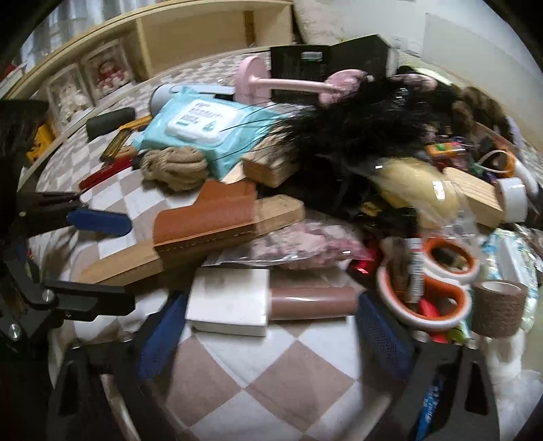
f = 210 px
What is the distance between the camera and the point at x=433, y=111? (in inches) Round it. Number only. 5
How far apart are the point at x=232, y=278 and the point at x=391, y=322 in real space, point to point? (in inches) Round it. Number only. 3
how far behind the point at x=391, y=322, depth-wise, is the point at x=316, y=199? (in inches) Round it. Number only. 3
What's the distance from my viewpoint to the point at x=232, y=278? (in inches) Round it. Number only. 4
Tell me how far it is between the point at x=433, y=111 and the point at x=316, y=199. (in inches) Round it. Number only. 6
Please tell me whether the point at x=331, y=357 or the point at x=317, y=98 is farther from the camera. point at x=317, y=98
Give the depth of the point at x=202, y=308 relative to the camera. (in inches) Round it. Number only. 4
